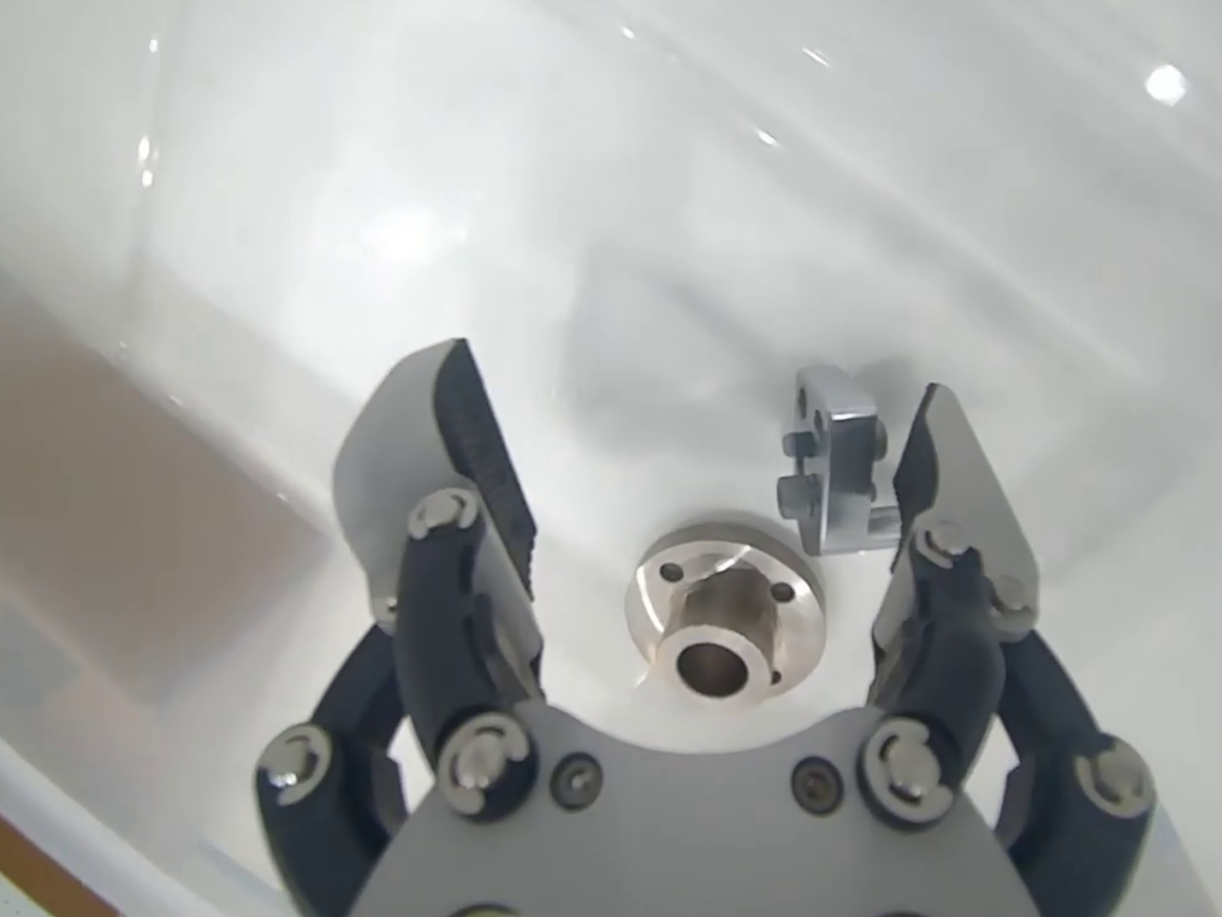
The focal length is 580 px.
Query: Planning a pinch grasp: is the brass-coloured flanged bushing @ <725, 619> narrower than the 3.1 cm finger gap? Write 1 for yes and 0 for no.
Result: 0
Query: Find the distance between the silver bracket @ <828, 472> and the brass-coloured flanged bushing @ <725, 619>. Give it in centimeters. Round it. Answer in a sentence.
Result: The silver bracket @ <828, 472> and the brass-coloured flanged bushing @ <725, 619> are 5 cm apart.
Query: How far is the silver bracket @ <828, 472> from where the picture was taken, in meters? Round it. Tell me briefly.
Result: The silver bracket @ <828, 472> sits 0.12 m from the camera.
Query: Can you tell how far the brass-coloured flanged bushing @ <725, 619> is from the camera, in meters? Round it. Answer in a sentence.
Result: The distance from the camera to the brass-coloured flanged bushing @ <725, 619> is 0.14 m.
